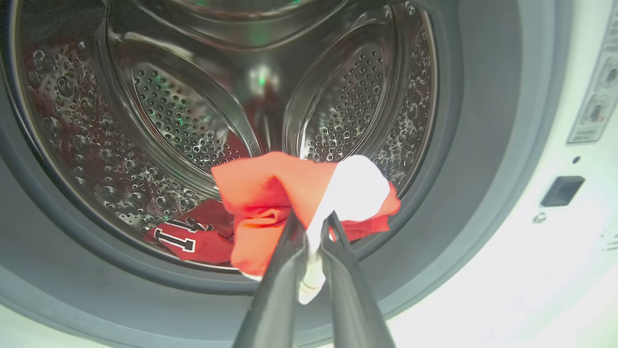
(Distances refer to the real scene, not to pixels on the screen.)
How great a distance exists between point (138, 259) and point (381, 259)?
0.198 m

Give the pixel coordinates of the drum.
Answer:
[178,116]

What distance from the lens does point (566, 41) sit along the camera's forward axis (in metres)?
0.084

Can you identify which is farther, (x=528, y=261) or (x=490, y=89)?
(x=528, y=261)

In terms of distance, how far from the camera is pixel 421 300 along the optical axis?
0.548ft

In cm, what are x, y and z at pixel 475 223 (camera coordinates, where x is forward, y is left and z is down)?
(12.8, -9.2, 2.9)

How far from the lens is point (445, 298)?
6.73 inches

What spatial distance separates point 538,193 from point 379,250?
0.330 feet

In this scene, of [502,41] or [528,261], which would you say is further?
[528,261]

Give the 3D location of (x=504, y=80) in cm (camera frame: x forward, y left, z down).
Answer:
(9.2, -7.9, -3.7)

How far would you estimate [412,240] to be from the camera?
0.152m

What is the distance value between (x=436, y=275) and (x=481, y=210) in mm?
56

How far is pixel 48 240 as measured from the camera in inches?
5.68

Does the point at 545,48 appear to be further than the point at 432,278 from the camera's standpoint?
No

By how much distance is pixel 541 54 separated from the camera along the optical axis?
0.083 metres

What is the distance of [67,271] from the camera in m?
0.147

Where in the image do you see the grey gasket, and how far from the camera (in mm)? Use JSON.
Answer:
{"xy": [483, 145], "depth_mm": 111}

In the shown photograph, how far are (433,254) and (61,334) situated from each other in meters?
0.223

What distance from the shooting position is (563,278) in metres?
0.162
